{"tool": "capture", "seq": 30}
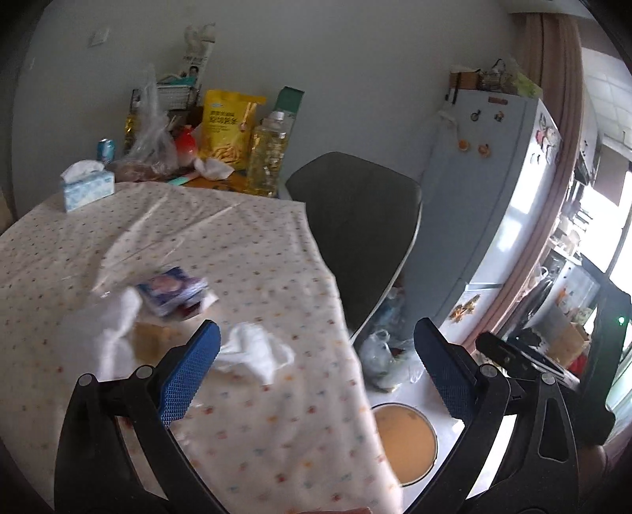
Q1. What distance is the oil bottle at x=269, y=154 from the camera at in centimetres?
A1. 57.1 cm

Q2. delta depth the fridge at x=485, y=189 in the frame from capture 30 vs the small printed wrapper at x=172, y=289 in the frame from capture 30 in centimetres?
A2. 56.7 cm

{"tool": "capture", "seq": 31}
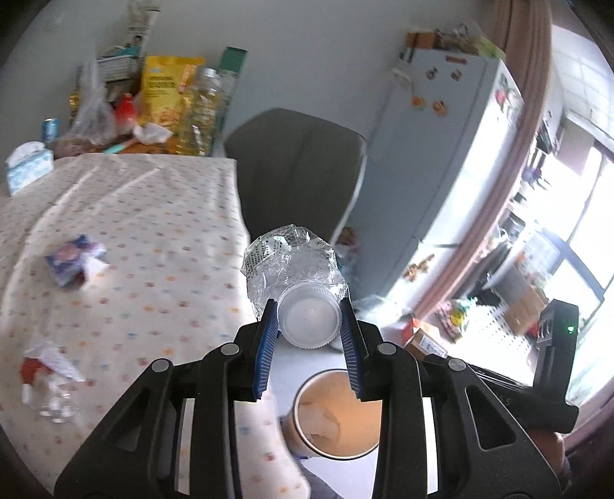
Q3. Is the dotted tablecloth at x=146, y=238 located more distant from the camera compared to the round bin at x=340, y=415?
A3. Nope

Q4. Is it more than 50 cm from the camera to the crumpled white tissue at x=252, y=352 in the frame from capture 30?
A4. Nope

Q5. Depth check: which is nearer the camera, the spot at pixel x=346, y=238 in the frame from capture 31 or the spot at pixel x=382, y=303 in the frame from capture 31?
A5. The spot at pixel x=382, y=303 in the frame from capture 31

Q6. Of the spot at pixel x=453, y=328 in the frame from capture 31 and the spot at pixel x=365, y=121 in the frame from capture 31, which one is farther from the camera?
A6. The spot at pixel x=453, y=328 in the frame from capture 31

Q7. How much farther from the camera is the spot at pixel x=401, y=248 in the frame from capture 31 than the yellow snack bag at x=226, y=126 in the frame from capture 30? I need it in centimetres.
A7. 29.0 cm

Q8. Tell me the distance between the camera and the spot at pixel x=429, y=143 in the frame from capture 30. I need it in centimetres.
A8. 106.5 cm

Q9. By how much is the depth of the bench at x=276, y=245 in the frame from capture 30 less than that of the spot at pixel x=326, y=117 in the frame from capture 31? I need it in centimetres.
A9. 54.9 cm

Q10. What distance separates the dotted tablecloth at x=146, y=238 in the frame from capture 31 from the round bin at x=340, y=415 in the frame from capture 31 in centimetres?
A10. 70.8 cm

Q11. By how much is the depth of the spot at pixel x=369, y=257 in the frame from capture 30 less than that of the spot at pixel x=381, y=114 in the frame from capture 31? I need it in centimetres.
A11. 28.6 cm

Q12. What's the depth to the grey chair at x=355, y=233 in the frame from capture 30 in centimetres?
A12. 78.4 cm

